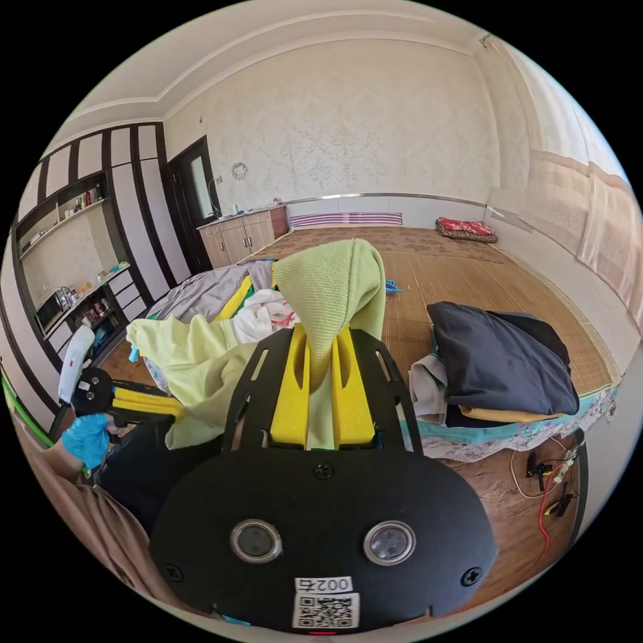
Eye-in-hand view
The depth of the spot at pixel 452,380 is 0.28 m.
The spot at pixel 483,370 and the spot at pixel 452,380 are 0.06 m apart.
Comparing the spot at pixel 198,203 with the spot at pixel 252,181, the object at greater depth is the spot at pixel 198,203.
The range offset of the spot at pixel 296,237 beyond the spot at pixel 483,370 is 1.70 m.
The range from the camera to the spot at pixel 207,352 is 0.50 m.
